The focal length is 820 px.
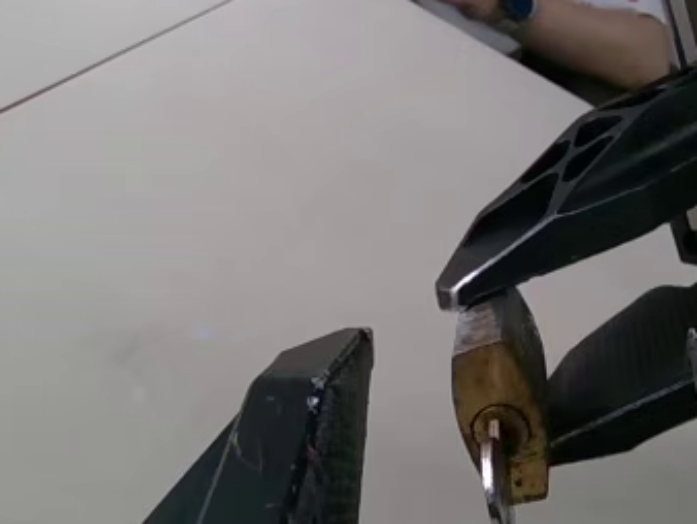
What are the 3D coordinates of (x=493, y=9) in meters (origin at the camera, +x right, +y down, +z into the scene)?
(0.140, -0.243, 0.780)

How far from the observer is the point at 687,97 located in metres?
0.12

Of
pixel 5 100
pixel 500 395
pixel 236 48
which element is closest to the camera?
pixel 500 395

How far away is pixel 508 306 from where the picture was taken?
0.11 metres

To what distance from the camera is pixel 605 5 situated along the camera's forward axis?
2.972ft

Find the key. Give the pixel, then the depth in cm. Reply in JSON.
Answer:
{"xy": [500, 508], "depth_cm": 10.9}

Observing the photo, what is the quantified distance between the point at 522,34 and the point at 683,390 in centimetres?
77.0

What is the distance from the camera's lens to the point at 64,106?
13.10 inches

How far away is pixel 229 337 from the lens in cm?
26.3

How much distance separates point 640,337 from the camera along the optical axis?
13.2cm

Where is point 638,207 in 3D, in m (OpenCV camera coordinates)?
(0.042, -0.008, 0.116)

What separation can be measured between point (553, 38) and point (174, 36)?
531mm

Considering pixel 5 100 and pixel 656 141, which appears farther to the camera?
pixel 5 100

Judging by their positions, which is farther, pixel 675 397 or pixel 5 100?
pixel 5 100

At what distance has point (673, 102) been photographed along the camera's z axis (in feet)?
0.41

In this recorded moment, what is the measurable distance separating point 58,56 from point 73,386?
7.35 inches

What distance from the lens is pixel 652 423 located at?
118 millimetres

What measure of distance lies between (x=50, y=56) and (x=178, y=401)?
19.1 cm
